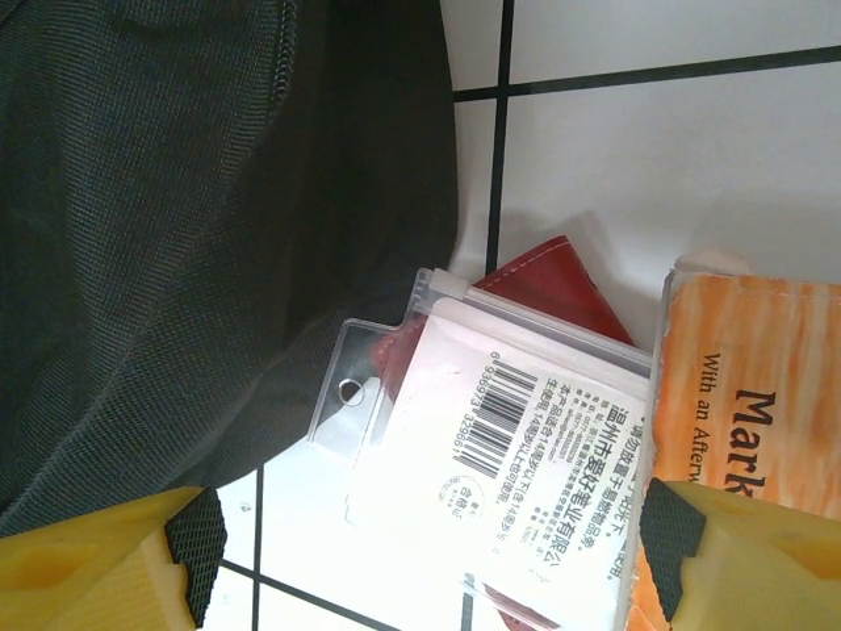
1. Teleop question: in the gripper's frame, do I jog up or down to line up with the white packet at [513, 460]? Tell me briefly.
The gripper should go down.
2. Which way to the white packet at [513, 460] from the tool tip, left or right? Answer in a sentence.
The lateral correction needed for the white packet at [513, 460] is to the right.
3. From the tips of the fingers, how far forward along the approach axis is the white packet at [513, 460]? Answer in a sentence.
The axial distance from the jaws to the white packet at [513, 460] is 0.05m.
